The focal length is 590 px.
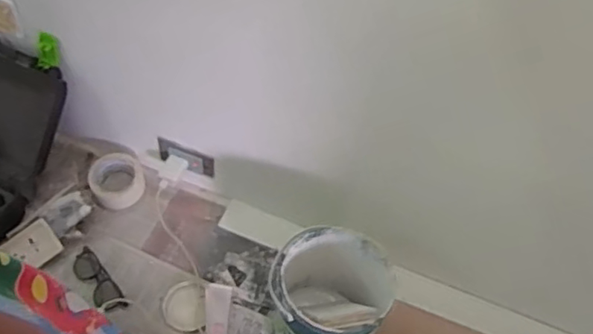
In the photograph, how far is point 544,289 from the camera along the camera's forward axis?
3.185ft

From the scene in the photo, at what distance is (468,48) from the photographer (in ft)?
2.66

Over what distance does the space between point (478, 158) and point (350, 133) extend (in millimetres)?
215

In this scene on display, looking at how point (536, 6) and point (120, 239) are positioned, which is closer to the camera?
point (536, 6)

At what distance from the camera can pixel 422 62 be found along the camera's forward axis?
861 millimetres

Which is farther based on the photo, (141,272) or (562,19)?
(141,272)

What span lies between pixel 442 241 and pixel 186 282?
46.0 cm

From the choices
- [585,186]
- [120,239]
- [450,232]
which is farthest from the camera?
[120,239]

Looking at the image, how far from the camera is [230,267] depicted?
3.523 ft

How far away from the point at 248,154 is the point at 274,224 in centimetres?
15.0

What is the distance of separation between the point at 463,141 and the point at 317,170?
0.28m

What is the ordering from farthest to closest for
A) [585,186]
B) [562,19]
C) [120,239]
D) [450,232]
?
[120,239] → [450,232] → [585,186] → [562,19]

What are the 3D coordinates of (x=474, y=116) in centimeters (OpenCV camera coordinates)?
(26.5, -7.5, 87.2)

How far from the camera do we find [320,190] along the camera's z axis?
108.8 centimetres

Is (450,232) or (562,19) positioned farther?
(450,232)

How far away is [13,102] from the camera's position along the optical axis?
1032 mm

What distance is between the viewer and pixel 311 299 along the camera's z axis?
3.409 feet

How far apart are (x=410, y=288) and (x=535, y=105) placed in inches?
17.16

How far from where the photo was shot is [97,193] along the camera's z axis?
1127mm

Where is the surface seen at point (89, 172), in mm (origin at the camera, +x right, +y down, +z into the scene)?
(-403, 11, 1143)

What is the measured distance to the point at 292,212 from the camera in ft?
3.71

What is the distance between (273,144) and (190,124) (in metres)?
0.17

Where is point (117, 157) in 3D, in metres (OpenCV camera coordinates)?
(-0.353, -0.018, 1.158)
